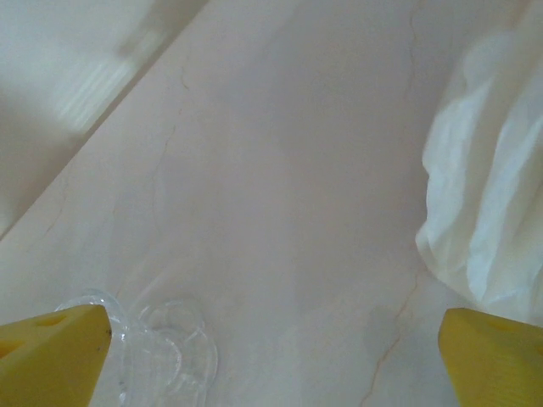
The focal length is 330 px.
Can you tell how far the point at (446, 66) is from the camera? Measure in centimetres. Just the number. 22.5
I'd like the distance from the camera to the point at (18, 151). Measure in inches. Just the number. 16.5
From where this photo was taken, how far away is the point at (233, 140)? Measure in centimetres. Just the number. 30.5
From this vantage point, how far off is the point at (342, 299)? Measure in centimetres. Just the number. 21.9
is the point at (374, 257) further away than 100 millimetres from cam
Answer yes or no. Yes
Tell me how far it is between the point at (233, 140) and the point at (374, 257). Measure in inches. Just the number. 6.4
